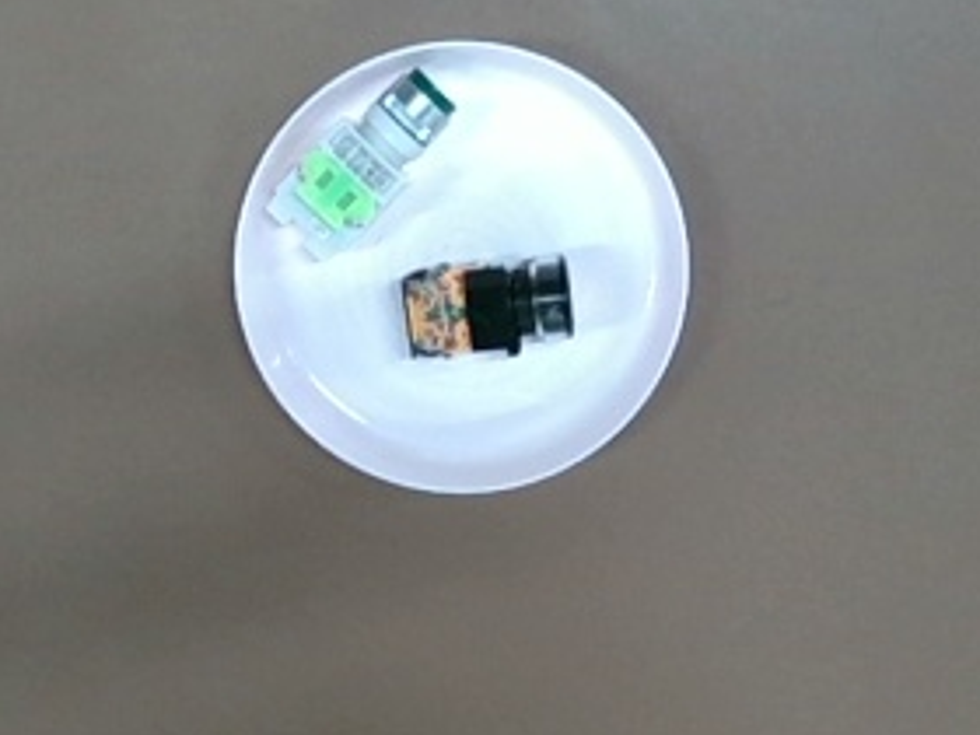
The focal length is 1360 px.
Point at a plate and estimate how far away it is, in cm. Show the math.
Position in the image: (540, 169)
Edges: (236, 267), (687, 267)
Size in the image = 687 − 236 = 451 px
Real size ≈ 18.4 cm
Depth = focal length × real size ÷ size in the image = 1360 × 18.4 ÷ 451 = 55.5 cm
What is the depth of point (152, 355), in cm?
57.8
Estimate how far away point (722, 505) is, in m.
0.580
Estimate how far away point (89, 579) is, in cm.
59.8
